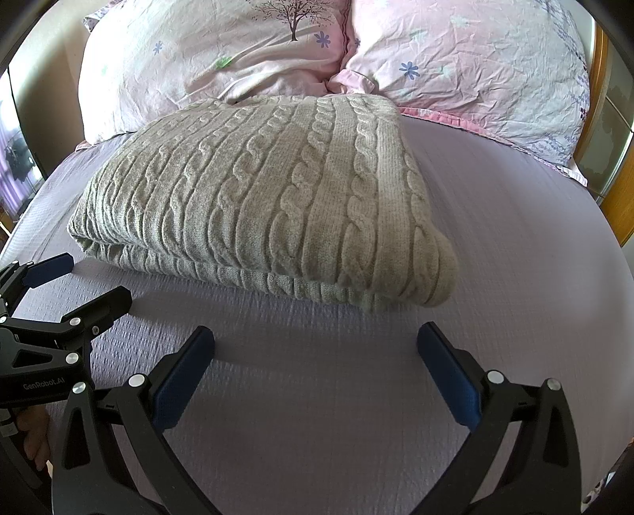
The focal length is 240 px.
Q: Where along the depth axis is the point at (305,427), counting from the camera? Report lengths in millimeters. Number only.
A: 90
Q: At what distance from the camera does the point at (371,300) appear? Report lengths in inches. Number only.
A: 4.3
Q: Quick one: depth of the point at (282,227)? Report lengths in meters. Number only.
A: 0.087
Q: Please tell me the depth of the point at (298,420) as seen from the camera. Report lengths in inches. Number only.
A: 3.6
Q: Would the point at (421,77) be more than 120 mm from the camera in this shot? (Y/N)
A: Y.
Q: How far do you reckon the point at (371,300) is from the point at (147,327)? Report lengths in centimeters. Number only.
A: 12.8
